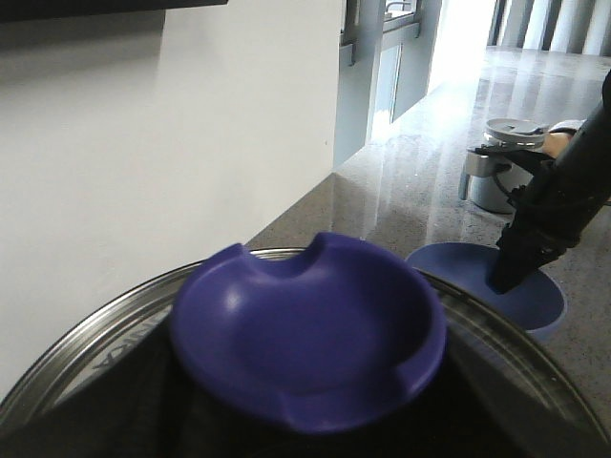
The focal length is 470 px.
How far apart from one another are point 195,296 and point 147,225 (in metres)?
0.355

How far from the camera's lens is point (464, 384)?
0.328ft

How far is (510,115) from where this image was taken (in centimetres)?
117.8

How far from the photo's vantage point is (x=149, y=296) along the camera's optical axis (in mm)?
178

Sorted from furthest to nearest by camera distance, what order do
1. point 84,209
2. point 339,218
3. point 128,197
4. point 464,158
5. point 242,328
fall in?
point 464,158, point 339,218, point 128,197, point 84,209, point 242,328

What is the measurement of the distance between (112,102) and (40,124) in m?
0.063

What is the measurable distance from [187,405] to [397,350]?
56 millimetres

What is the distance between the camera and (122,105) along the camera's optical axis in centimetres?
39.0

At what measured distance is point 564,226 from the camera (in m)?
0.453

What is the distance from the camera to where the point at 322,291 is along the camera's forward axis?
0.405ft

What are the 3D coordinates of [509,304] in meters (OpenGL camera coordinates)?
(0.213, -0.099, -0.497)

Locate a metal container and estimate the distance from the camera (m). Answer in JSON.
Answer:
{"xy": [501, 176], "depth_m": 0.697}

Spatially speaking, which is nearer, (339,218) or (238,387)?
(238,387)

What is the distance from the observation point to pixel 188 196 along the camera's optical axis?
49.3 centimetres

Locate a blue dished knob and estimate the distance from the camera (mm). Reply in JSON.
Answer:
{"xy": [310, 342], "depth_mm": 112}

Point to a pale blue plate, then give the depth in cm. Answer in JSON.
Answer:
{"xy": [535, 297], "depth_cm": 48.4}

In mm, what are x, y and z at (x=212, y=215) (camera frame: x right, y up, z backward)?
(-108, -6, -540)

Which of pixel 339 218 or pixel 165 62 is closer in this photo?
pixel 165 62

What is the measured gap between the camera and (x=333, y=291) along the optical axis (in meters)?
0.123

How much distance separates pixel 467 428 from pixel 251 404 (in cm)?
4.6
